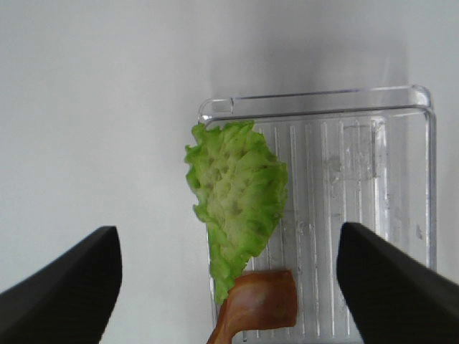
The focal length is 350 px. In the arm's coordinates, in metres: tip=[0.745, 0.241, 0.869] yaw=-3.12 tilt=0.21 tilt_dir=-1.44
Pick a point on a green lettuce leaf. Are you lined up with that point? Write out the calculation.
Green lettuce leaf: at (237, 178)
Where the gripper would land: (228, 180)
Error right in the image: about 0.005 m
Error up in the image: about -0.001 m
Image right, in the arm's axes = (cos(yaw), sin(yaw)) = (cos(-3.12), sin(-3.12)) = (-1.000, -0.022)
Image up, in the arm's axes = (-sin(yaw), cos(yaw)) = (0.022, -1.000)
Move = error right * image right + error up * image up = 0.005 * (-1.000, -0.022) + (-0.001) * (0.022, -1.000) = (-0.005, 0.001) m
Goal = tip + move = (0.745, 0.241) + (-0.005, 0.001) = (0.740, 0.242) m
Length of the move = sqrt((-0.005)^2 + 0.001^2) = 0.005 m
Lined up (within 0.02 m)? 0.005 < 0.02, so yes
